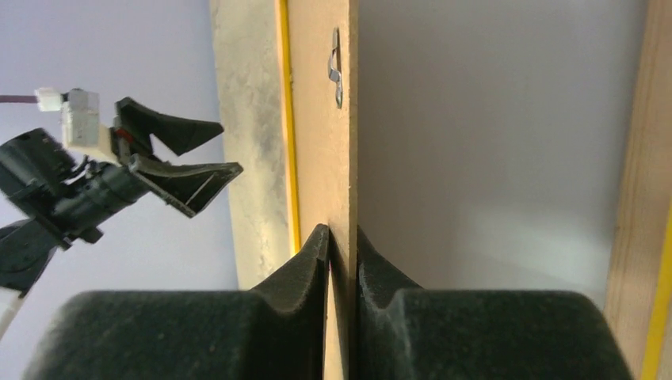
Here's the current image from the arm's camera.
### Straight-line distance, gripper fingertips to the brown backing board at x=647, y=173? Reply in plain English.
Distance from the fingertips to the brown backing board at x=647, y=173: 126 mm.

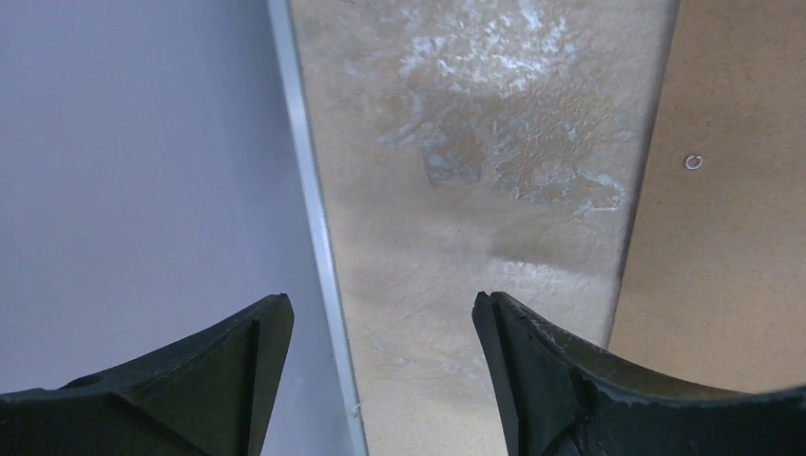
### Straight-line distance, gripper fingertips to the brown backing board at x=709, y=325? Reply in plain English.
Distance from the fingertips to the brown backing board at x=709, y=325: 118 mm.

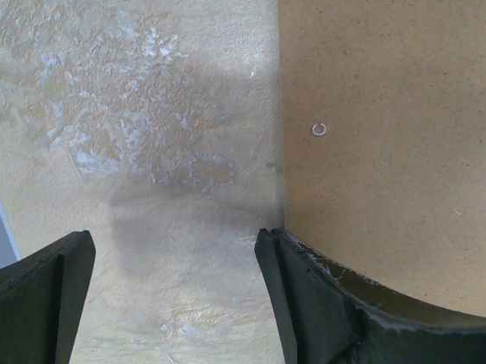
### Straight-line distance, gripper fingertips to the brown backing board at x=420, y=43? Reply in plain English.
Distance from the fingertips to the brown backing board at x=420, y=43: 107 mm.

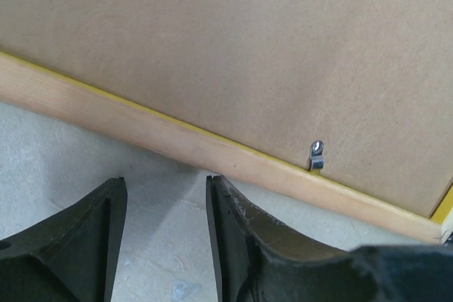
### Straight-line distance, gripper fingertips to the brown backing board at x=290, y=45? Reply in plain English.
Distance from the fingertips to the brown backing board at x=290, y=45: 84 mm.

